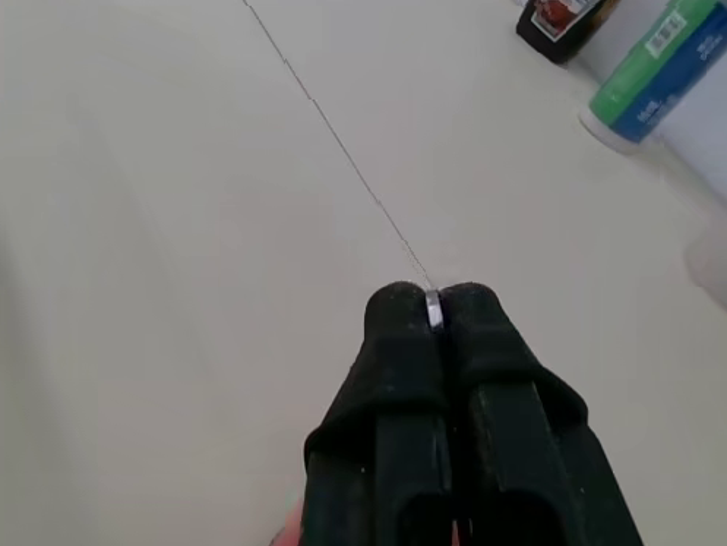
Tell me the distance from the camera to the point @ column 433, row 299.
Approximately 3.6 inches

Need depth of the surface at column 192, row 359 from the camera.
Approximately 7.8 inches

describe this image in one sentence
A black two-finger gripper with a small shiny piece between its tips is over a pale surface, with a green and blue cylinder and a dark labelled container at the upper right.

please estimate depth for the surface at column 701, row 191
Approximately 20.2 inches

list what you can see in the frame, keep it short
black gripper, green and blue tube, dark container with red label, pale surface

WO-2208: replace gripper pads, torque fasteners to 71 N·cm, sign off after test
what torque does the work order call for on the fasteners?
71 N·cm

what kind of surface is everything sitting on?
It's a plain, off-white, smooth surface, likely a tabletop, with a thin dark line across it.

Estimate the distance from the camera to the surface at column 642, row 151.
Approximately 20.3 inches

